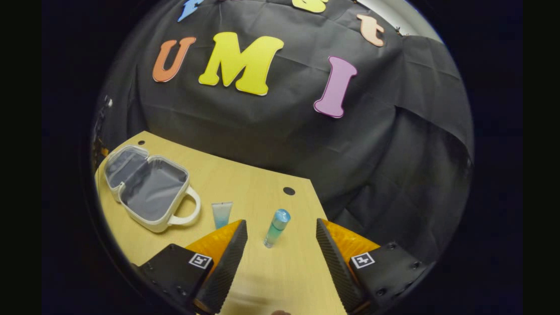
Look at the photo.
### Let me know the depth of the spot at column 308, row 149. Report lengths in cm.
79.6 centimetres.

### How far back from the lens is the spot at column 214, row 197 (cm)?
Roughly 52.1 centimetres.

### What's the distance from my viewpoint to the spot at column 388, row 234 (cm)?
It's roughly 67.4 centimetres from the lens.

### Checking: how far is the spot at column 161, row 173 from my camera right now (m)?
Estimated at 0.458 metres.

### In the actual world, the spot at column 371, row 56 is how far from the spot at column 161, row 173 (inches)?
About 43.2 inches, straight-line.

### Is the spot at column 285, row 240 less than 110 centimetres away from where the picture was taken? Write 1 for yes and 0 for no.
1

